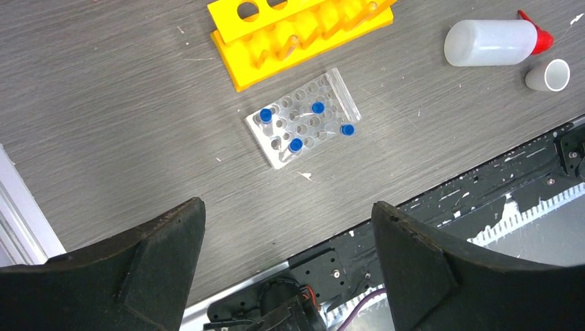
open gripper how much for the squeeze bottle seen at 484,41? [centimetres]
6.1 centimetres.
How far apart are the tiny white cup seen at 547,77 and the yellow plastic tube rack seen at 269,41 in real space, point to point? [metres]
0.412 metres.
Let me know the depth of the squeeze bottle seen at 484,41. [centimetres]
38.0 centimetres.
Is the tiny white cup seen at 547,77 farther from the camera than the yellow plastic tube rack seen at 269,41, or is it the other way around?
The tiny white cup.
